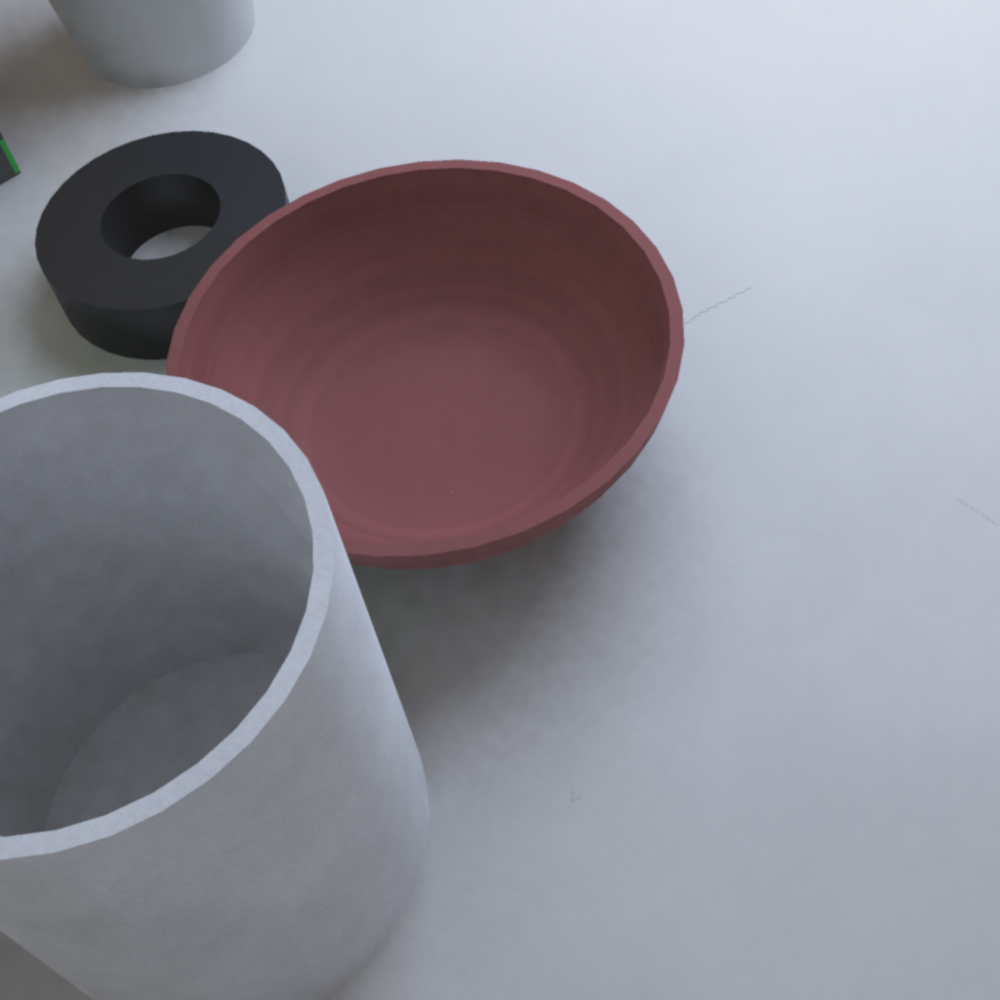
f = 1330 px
What distance is there between the surface at (345,979) and the bowl located at (445,351)? Report lengths in centimetres.
=> 15.2 centimetres.
Please tell me the depth of the surface at (403,314) as seen from the camera. Report lengths in centimetres.
=> 33.5 centimetres.
Can you tell me which is farther away, the surface at (345,979) or the bowl located at (445,351)?
=> The bowl located at (445,351).
Checking: how far is the surface at (254,541) from my camera right now? Report lengths in centimetres.
=> 24.5 centimetres.
Tell me which of the surface at (712,840) and the surface at (538,393) is more distant from the lens.
=> The surface at (538,393).
Range to the surface at (240,162)? Report lengths in centimetres.
=> 35.6 centimetres.
If I'm looking through this camera, how far away is the surface at (326,994)? Report lengths in centimetres.
=> 24.7 centimetres.
